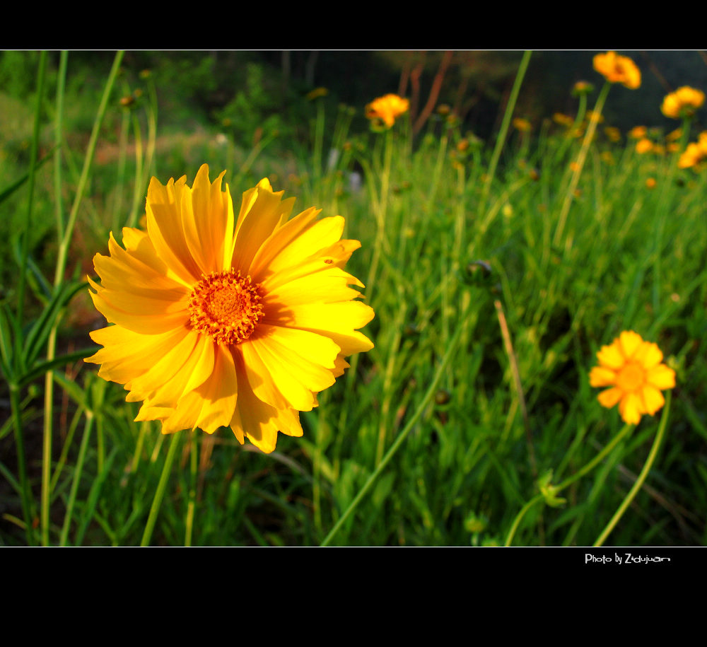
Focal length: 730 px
depth of the yellow petal seen at (x=329, y=322)
Report lengths in mm. Number only.
=> 153
Hey, how wide's the flower disc florets seen at (x=225, y=307), in mm? Number only.
=> 16
How long is the yellow petal seen at (x=329, y=322) at its longest point, in mm? Number only.
=> 23
Identify the one closer to the camera: the green stem seen at (x=51, y=336) or the flower stem seen at (x=405, y=429).
=> flower stem
